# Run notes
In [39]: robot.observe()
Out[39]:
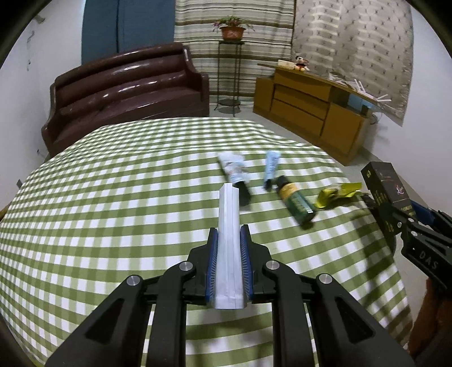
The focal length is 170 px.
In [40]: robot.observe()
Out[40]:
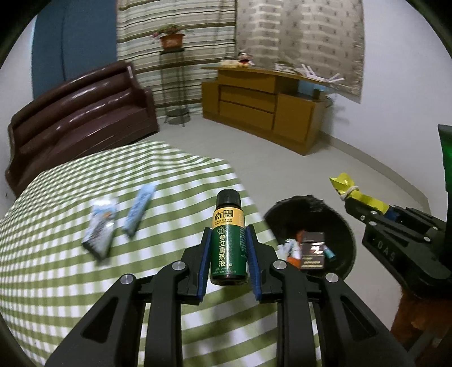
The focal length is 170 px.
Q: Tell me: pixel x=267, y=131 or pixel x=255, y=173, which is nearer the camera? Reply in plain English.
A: pixel x=255, y=173
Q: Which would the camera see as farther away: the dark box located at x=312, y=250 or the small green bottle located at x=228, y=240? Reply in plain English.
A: The dark box is the more distant one.
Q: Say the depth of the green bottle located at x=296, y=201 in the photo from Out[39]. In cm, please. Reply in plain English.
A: 19.0 centimetres, roughly.
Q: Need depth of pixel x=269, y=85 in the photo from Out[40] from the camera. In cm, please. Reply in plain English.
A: Pixel x=269, y=85 in the photo from Out[40] sits about 120.6 centimetres away.
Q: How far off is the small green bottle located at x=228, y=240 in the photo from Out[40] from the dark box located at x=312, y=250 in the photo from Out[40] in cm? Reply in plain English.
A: 30.0 centimetres
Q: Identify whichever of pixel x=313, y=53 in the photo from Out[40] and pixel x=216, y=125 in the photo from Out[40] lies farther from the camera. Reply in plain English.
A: Farther: pixel x=216, y=125 in the photo from Out[40]
